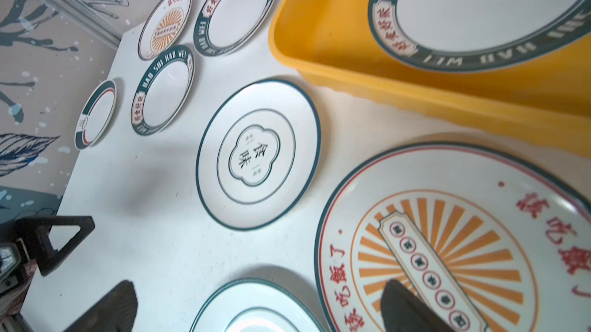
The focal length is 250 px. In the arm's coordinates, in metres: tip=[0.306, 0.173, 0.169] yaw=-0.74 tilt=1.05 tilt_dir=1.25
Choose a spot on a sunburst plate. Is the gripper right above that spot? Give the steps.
Sunburst plate: at (444, 265)
Spot straight below the gripper: (359, 283)
Error right in the image ≈ 0.061 m
Error up in the image ≈ 0.011 m
Image right, in the arm's axes = (cos(yaw), sin(yaw)) = (cos(-0.74), sin(-0.74)) = (0.738, -0.674)
Image up, in the arm's axes = (-sin(yaw), cos(yaw)) = (0.674, 0.738)
Move = error right · image right + error up · image up = 0.061 · (0.738, -0.674) + 0.011 · (0.674, 0.738) = (0.052, -0.033) m
New position = tip + move = (0.306, 0.173) + (0.052, -0.033) = (0.358, 0.140) m
Length of the move = √(0.052² + (-0.033)²) = 0.062 m
Lined up (within 0.02 m)? 0.062 ≥ 0.02, so no
